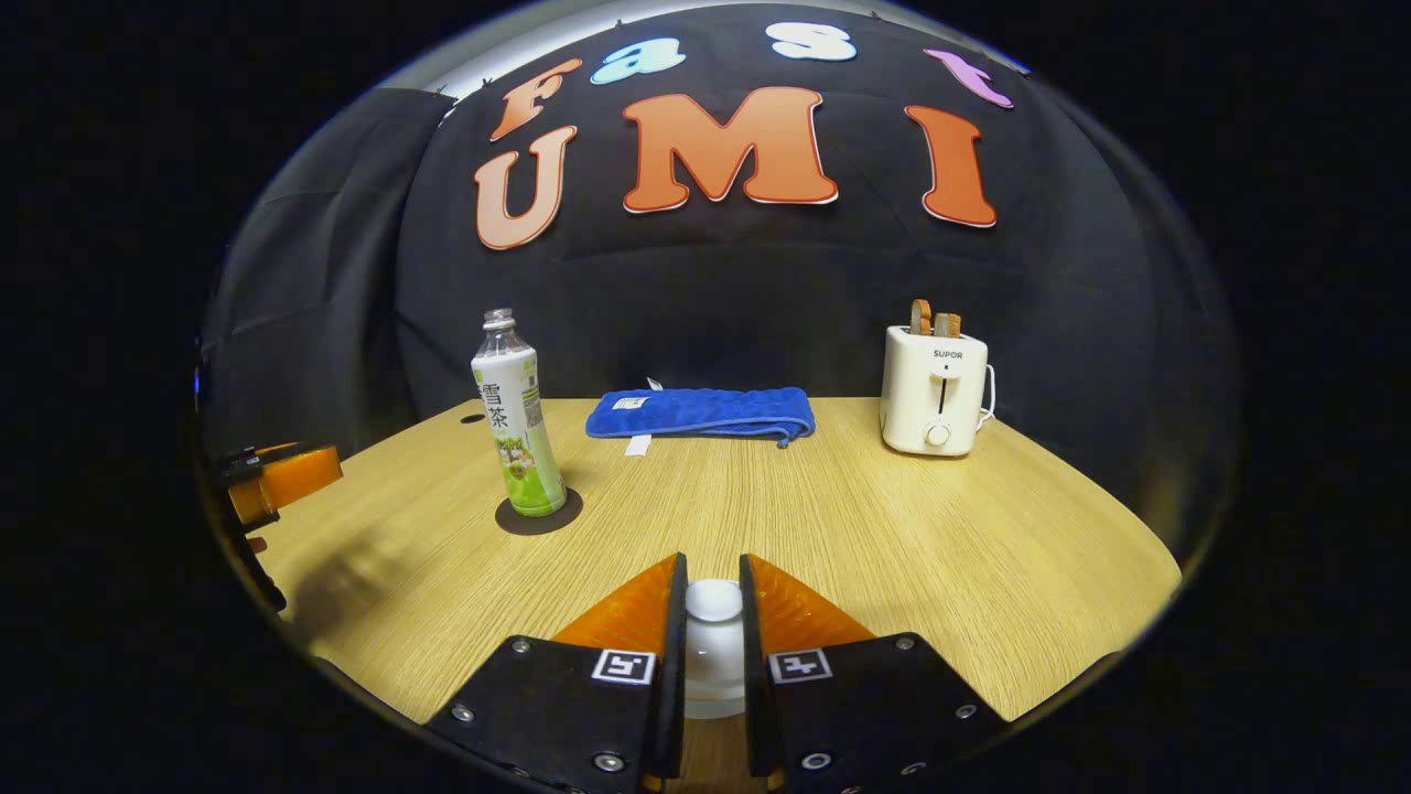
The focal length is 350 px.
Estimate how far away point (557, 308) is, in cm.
62.4
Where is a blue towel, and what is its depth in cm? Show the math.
Position in the image: (688, 411)
Opposite edges: (587, 420), (812, 417)
Size in the image = sqrt((812 - 587)**2 + (420 - 417)**2) = 225 px
Physical size ~ 34.7 cm
Depth = focal length * physical size / size in the image = 350 * 34.7 / 225 = 54.0 cm
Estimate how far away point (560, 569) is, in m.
0.232
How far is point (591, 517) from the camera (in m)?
0.309
